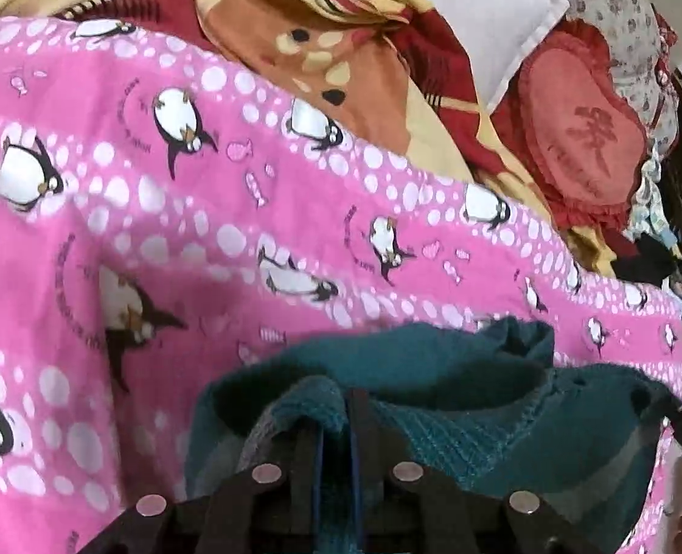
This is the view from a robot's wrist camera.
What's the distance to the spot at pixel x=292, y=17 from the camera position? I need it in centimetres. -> About 34.2 cm
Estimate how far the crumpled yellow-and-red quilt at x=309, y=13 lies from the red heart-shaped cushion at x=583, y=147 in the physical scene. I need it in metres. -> About 0.497 m
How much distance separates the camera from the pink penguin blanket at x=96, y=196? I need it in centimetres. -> About 16.3 cm
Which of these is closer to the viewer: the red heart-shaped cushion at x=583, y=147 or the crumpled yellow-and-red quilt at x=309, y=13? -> The crumpled yellow-and-red quilt
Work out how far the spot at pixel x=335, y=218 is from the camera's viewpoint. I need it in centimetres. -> About 28.2 cm
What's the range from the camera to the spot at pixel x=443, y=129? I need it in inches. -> About 15.0 in
